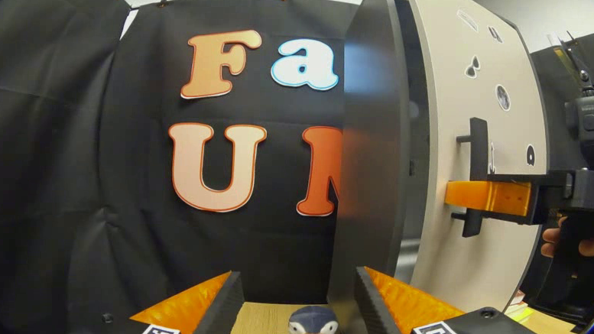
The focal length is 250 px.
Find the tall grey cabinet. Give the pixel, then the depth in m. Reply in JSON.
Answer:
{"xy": [373, 152], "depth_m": 0.380}

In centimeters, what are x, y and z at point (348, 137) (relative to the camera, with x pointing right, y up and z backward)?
(11.9, 7.6, -55.4)

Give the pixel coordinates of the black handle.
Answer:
(478, 175)

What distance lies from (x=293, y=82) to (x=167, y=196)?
0.59 metres

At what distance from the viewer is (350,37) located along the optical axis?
1.766 ft

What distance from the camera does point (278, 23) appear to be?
2.582 ft

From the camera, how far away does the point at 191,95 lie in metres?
0.71

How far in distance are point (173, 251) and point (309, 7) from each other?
3.868 ft

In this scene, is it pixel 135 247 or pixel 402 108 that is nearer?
pixel 402 108

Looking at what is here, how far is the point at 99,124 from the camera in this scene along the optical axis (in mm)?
630

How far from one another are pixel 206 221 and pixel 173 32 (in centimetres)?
82.3

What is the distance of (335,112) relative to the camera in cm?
74.4

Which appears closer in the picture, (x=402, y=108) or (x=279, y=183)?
(x=402, y=108)

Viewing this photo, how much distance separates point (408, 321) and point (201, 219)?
71.7 cm

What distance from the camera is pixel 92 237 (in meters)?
0.54

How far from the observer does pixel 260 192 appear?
27.70 inches

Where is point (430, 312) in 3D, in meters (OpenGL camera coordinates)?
(0.063, -0.078, -0.082)

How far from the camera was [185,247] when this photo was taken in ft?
2.33

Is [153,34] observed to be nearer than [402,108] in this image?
No
